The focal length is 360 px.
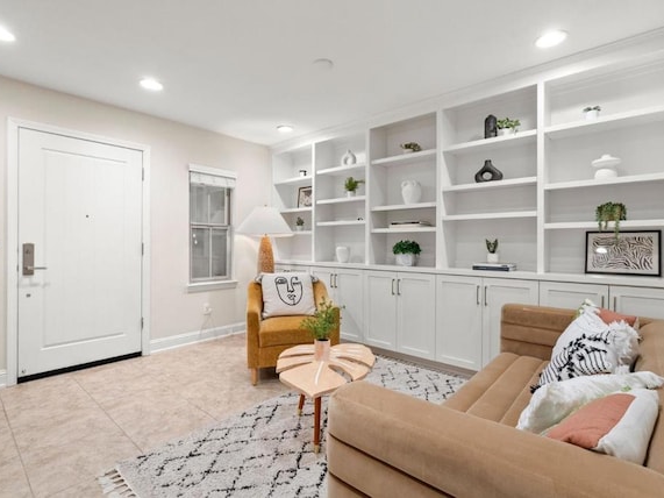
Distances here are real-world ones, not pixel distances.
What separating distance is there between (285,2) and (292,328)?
2.34m

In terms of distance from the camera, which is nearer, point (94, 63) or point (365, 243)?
point (94, 63)

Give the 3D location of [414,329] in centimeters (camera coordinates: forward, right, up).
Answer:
(351, 80, -78)

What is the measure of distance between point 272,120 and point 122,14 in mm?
1982

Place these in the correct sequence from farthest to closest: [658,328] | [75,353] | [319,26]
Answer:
[75,353]
[319,26]
[658,328]

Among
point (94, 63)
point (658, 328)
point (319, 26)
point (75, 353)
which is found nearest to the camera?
point (658, 328)

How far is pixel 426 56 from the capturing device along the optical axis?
2.69 m

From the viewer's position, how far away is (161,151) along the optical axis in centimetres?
405

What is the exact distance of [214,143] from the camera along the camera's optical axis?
455cm

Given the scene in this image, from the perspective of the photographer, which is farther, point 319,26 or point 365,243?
point 365,243

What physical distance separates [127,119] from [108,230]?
117 centimetres

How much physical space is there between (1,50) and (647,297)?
4.77m

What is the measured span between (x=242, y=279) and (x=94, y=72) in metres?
2.71

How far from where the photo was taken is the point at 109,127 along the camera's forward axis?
3.65 meters

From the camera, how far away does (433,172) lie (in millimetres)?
3793

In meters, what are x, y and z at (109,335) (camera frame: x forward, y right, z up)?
(3.66, -2.21, -0.86)

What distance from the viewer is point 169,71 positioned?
2.96 m

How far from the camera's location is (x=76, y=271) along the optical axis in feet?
11.3

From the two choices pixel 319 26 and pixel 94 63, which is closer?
pixel 319 26

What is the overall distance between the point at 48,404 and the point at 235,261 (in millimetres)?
2423

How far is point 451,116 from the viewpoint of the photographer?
351 cm

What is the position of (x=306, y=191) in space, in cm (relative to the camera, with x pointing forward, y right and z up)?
(500, -35, 79)

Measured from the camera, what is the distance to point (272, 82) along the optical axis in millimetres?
3148
